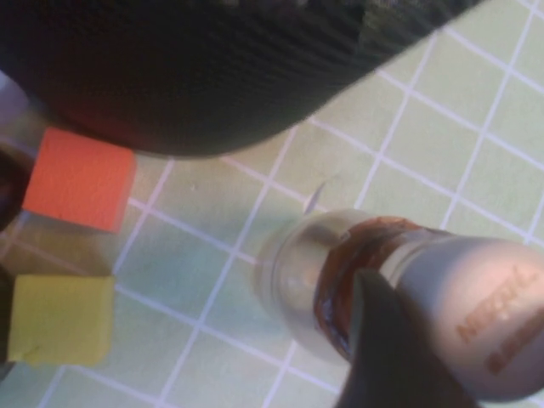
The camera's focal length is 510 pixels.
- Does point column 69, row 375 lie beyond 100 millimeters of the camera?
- yes
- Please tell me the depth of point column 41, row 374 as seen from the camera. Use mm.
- 243 millimeters or so.
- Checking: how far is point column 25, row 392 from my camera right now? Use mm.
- About 241 millimeters from the camera.
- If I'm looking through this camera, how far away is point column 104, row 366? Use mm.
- Point column 104, row 366 sits about 251 millimeters away.
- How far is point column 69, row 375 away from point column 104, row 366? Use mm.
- Just about 16 millimeters.
